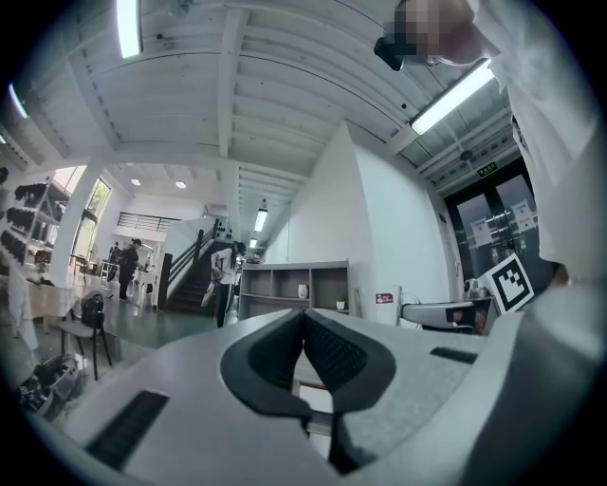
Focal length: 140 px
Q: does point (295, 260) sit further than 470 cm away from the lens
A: no
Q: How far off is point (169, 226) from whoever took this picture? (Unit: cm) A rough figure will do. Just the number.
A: 267
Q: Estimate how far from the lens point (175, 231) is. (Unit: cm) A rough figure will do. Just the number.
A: 300
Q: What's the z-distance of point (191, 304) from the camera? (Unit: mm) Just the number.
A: 2854
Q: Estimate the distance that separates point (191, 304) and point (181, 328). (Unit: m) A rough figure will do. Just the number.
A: 0.99
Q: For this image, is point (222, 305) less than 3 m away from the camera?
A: yes
